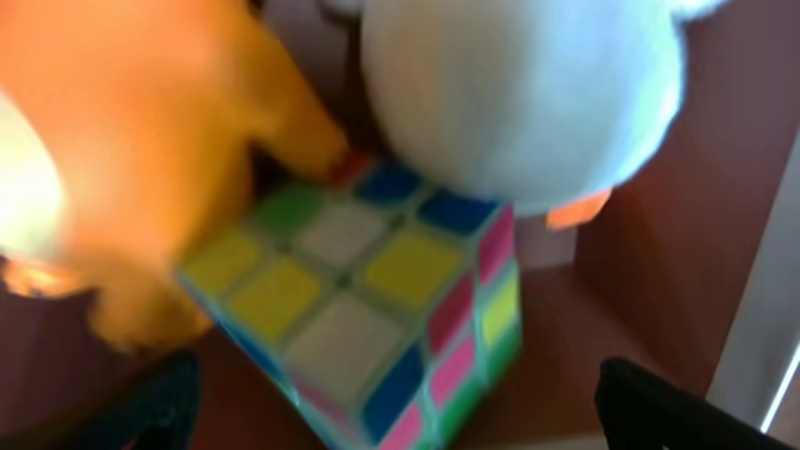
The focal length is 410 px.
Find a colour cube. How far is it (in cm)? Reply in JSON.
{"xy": [356, 286], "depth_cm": 8.1}
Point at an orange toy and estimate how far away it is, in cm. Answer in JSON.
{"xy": [148, 83], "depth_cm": 7.8}
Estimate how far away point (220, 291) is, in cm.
8.5
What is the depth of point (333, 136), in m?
0.10
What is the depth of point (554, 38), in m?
0.07
